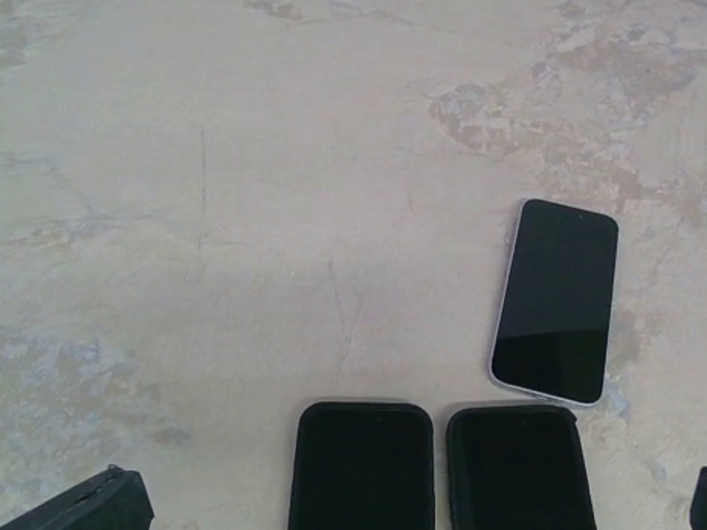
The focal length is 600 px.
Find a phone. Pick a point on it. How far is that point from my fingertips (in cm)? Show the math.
Where the fingertips would meet: at (421, 500), depth ~ 9.5 cm
Phone: at (556, 300), depth ~ 39.0 cm
Ahead = object depth - fingertip depth = 39.0 - 9.5 = 29.5 cm
Right of the fingertips ~ 9.2 cm
Down from the fingertips ~ -2.7 cm
Distance = sqrt(ahead**2 + right**2 + down**2) = sqrt(29.5**2 + 9.2**2 + (-2.7)**2) = 31.0 cm
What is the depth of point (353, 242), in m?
0.41
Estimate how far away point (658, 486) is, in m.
0.34
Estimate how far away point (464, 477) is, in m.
0.32
